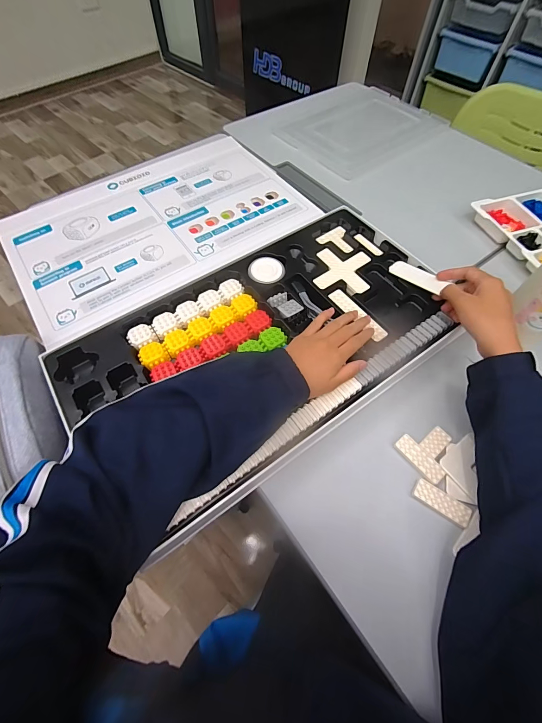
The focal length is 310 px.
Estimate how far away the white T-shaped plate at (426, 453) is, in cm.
39.9
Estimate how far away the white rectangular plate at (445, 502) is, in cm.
36.9
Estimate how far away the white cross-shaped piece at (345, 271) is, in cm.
49.4
